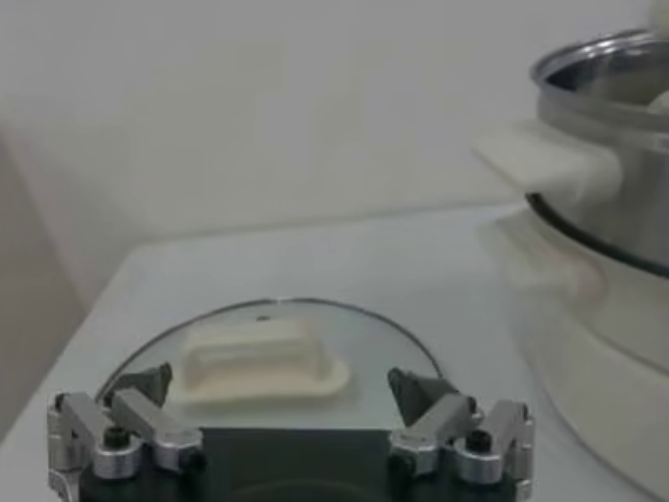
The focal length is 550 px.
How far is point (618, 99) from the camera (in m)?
0.380
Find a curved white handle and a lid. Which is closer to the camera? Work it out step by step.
Curved white handle: pixel (543, 160), depth ~ 26.5 cm
Lid: pixel (371, 346), depth ~ 46.8 cm
Compare the depths: 26.5 < 46.8
Closer: curved white handle
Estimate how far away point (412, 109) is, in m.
0.643
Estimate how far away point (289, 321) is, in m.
0.403
